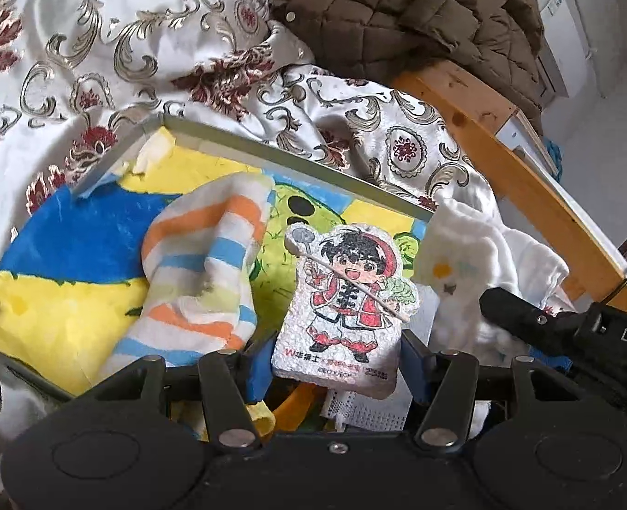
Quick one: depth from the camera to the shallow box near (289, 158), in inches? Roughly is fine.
13 in
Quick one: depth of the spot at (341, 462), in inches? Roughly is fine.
2 in
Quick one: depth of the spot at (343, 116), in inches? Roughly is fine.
19 in
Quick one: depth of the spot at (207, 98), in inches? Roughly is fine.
17 in
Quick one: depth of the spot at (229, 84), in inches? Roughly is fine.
17 in
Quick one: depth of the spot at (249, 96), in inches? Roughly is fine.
18 in
